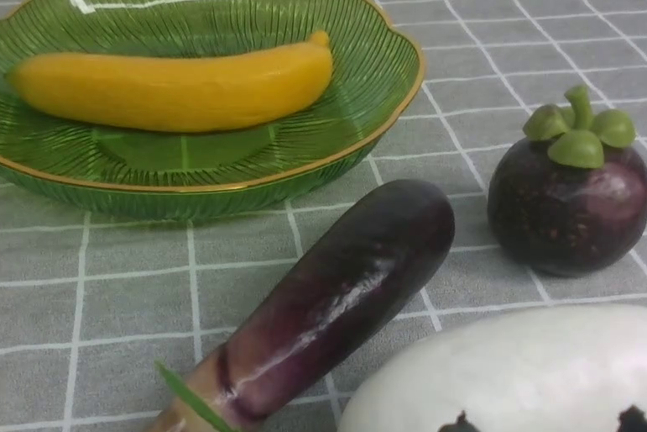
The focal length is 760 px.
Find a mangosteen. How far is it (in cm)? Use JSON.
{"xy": [568, 198], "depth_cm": 29.7}
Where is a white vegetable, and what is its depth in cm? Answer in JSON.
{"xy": [535, 400], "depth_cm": 21.2}
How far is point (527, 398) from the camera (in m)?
0.21
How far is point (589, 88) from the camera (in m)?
0.45
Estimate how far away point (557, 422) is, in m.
0.21
